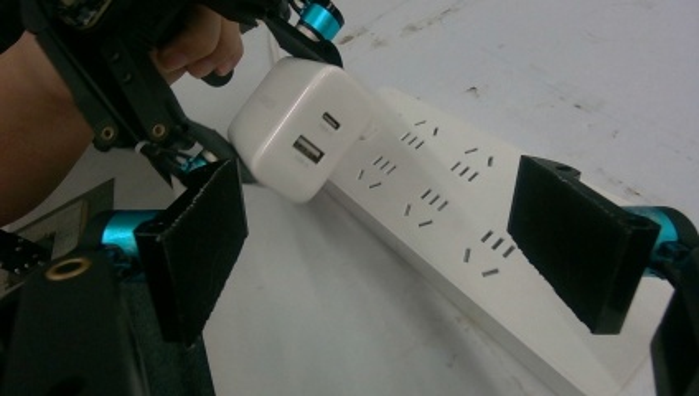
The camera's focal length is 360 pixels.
will need to grip the white wall charger at (309, 111), how wide is it
Round it. Answer in a sentence. That'd be about 2 in.
Could you check which is nearer to the camera, the long white plastic power strip at (422, 177) or the white wall charger at (309, 111)? Tell me briefly. The white wall charger, by the look of it.
